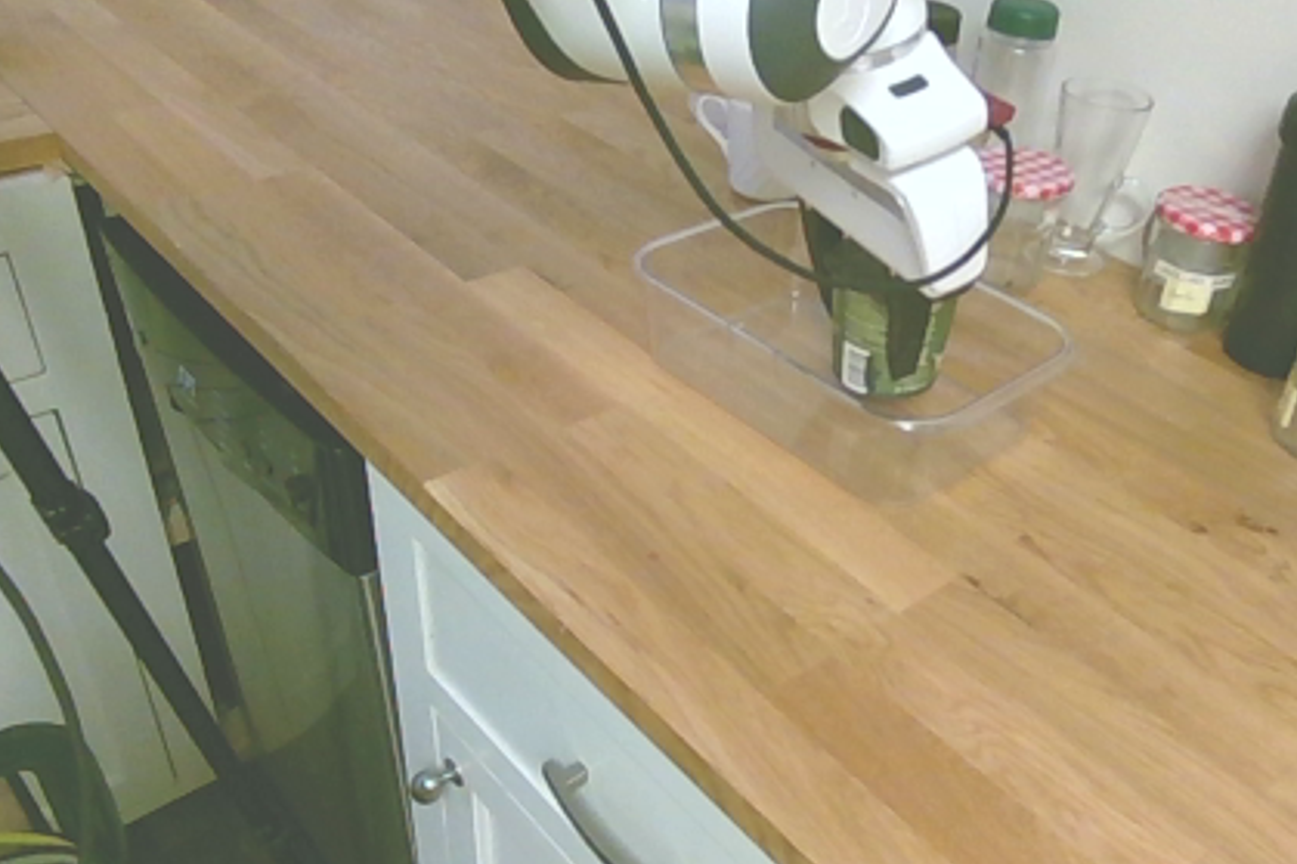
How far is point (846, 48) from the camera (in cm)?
54.3
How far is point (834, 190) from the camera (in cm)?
70.7
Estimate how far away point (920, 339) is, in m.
0.751
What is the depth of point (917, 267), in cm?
65.9
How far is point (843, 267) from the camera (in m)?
0.791
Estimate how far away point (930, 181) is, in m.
0.619
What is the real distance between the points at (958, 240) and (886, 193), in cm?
5.0
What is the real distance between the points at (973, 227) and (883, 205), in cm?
5.3
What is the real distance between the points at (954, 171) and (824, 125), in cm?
7.4
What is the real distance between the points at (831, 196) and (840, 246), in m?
0.067
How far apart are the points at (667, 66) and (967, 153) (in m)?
0.168
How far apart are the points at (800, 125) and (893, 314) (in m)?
0.131
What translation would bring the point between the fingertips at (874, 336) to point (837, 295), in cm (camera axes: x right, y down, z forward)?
-2.4, -2.8, 0.8
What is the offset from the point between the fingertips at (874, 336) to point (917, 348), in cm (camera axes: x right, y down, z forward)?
2.4, 1.3, -3.8
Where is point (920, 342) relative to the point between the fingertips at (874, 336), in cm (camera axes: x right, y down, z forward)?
2.6, 0.9, -4.1
